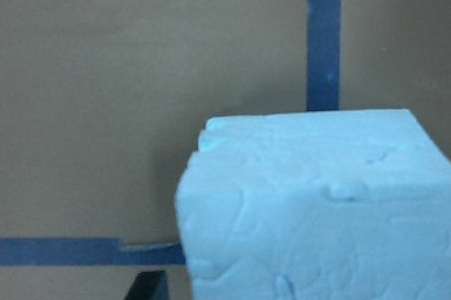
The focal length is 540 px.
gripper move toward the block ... 0.5 centimeters to the left, 3.6 centimeters up and 4.6 centimeters back
